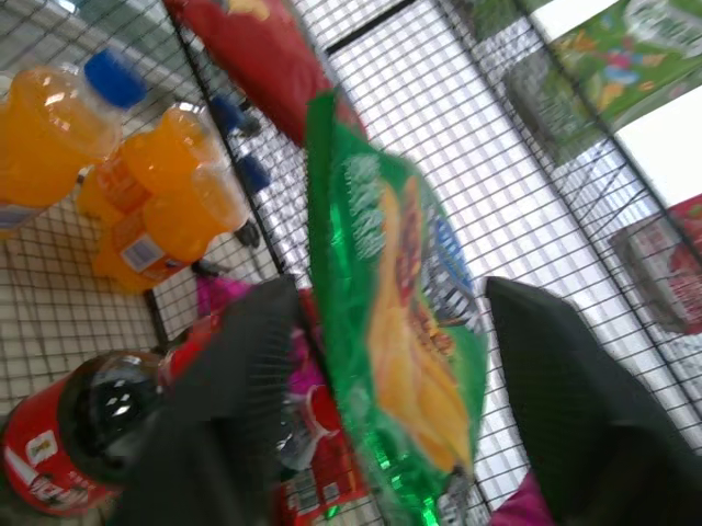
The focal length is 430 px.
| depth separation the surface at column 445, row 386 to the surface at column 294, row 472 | 14.6 cm. |
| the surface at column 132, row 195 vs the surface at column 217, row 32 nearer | The surface at column 217, row 32. |
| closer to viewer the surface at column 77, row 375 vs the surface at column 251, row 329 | The surface at column 251, row 329. |
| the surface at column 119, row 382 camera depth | 19.1 cm. |
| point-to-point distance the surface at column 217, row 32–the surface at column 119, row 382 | 15.3 cm. |
